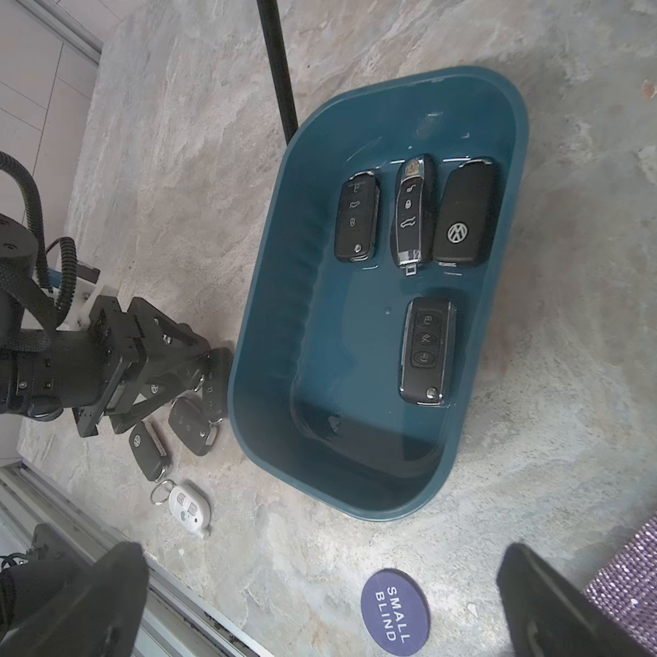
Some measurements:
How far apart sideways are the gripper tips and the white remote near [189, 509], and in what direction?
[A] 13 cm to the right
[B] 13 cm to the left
B
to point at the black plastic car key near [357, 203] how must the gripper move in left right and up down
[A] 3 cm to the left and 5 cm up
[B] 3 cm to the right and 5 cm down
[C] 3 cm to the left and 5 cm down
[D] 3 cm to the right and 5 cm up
D
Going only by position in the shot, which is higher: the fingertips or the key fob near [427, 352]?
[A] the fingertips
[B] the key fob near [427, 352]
B
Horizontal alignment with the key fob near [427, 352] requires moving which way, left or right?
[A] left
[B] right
B
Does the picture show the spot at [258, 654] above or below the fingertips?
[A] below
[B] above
A
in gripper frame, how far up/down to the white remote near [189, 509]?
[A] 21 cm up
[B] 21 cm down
B
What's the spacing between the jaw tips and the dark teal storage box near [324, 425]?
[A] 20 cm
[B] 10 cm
A
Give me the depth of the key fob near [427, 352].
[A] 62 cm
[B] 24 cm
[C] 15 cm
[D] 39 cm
B
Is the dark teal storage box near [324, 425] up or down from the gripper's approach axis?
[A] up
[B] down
B
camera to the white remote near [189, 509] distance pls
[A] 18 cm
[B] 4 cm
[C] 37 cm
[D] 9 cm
C
